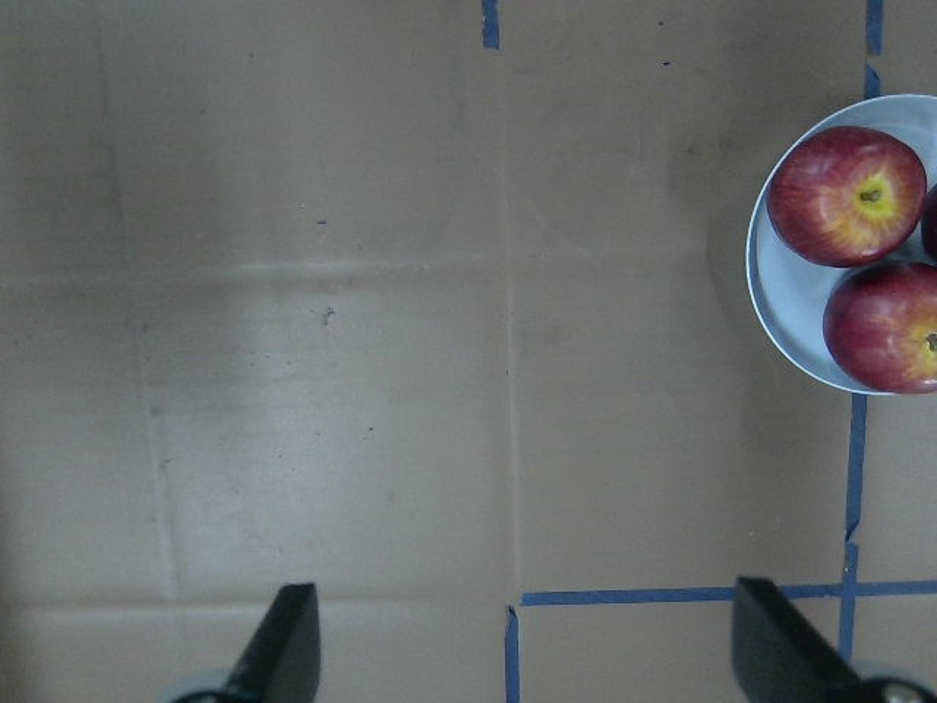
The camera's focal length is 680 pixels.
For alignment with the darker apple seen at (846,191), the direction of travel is right.
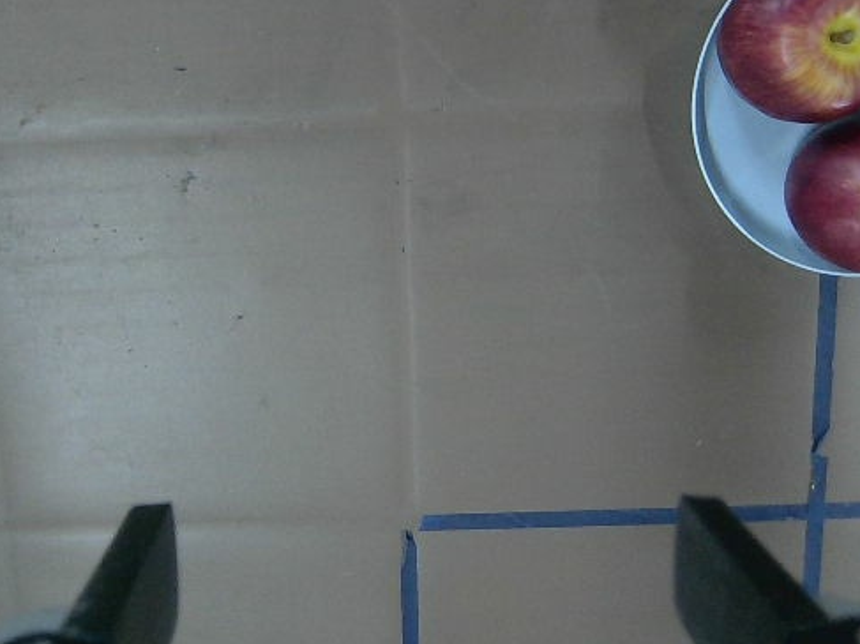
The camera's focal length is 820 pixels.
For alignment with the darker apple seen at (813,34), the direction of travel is right.
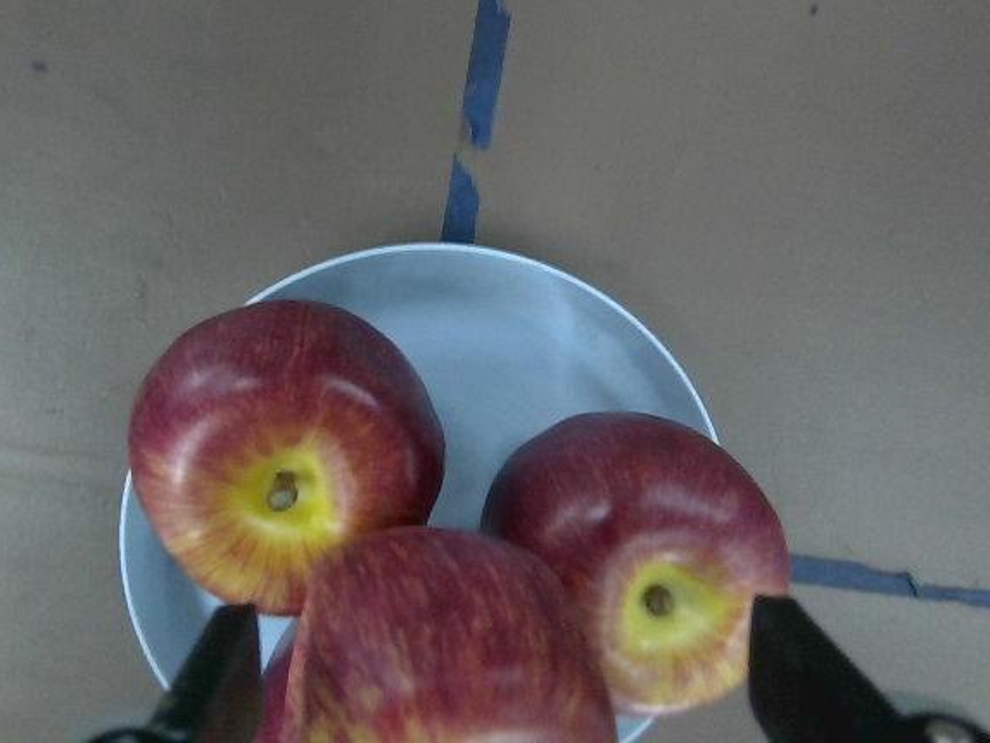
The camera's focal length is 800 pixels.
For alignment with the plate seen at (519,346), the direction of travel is right.
